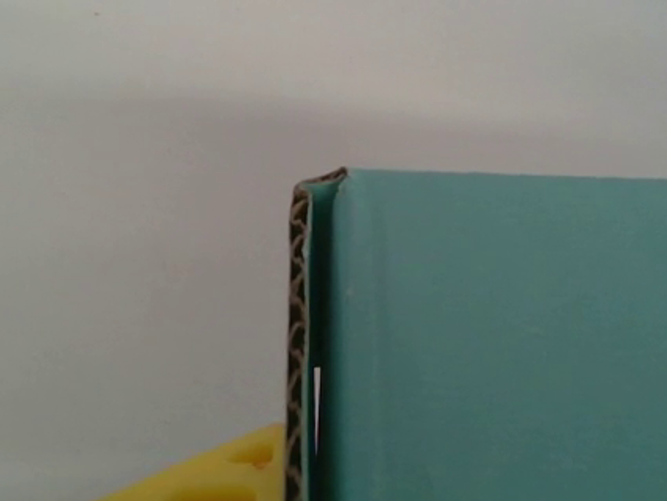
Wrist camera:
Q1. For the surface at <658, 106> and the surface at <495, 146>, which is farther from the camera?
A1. the surface at <658, 106>

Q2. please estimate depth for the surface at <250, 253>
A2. about 271 millimetres

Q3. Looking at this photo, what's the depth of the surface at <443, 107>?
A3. about 359 millimetres

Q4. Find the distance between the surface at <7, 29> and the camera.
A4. about 282 millimetres

